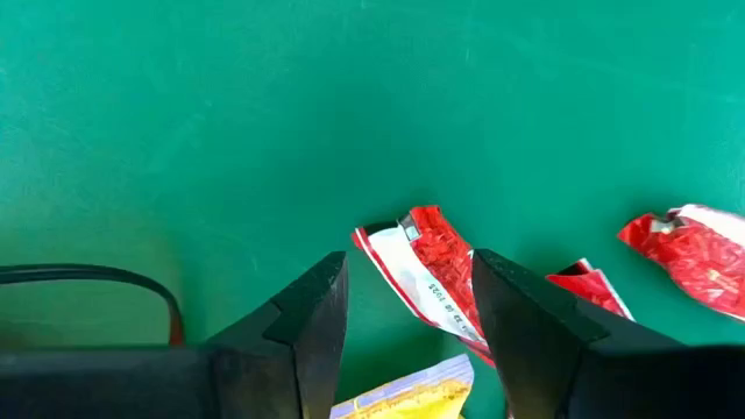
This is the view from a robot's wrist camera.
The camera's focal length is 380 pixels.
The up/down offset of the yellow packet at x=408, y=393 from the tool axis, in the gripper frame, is 2.2 in down.
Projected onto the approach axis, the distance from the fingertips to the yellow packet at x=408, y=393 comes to 0.3 in.
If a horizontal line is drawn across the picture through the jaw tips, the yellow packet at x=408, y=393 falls below it.
